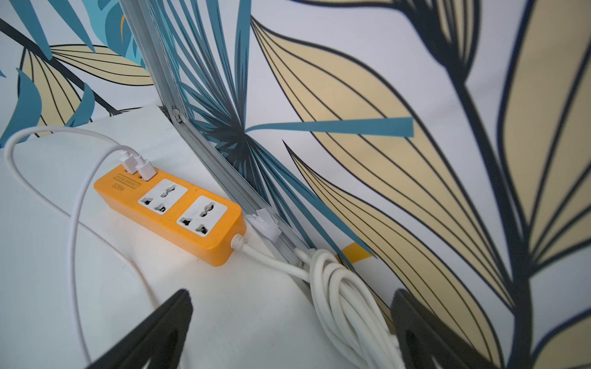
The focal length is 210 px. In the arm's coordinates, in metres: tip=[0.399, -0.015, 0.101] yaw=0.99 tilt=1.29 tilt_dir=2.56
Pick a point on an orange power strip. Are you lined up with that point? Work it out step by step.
Orange power strip: pixel (169, 208)
Where the gripper would land if lowered vertically: (290, 346)
Error right in the picture: about -0.114 m
Error up in the picture: about 0.089 m
Picture right, in the arm's axes = (cos(yaw), sin(yaw)) = (cos(0.99), sin(0.99)) = (0.549, 0.836)
Picture up, in the arm's axes = (-sin(yaw), cos(yaw)) = (-0.836, 0.549)
Move = error right * picture right + error up * picture up = -0.114 * (0.549, 0.836) + 0.089 * (-0.836, 0.549) = (-0.137, -0.046) m
Target = tip + move = (0.399, -0.015) + (-0.137, -0.046) = (0.262, -0.061) m
Distance to move = sqrt((-0.137)^2 + (-0.046)^2) = 0.145 m
Lined up (within 0.02 m)? 0.145 >= 0.02, so no
